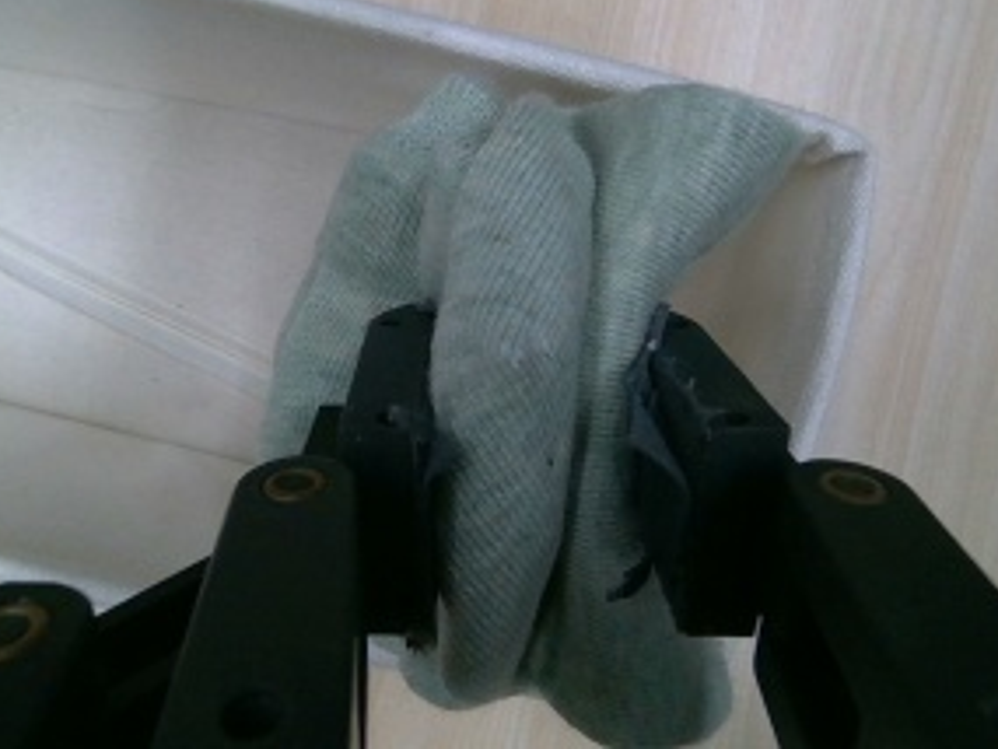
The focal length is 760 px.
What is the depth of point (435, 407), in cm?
8.5
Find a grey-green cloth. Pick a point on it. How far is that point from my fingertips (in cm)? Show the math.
Where the fingertips would meet: pixel (527, 379), depth ~ 11.4 cm
Grey-green cloth: pixel (527, 215), depth ~ 8.8 cm
Forward = object depth - fingertip depth = 8.8 - 11.4 = -2.6 cm
Right of the fingertips ~ -0.2 cm
Down from the fingertips ~ -2.1 cm
Total distance = sqrt(forward**2 + right**2 + down**2) = sqrt((-2.6)**2 + (-0.2)**2 + (-2.1)**2) = 3.3 cm
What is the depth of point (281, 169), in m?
0.22
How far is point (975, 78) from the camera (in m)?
0.22
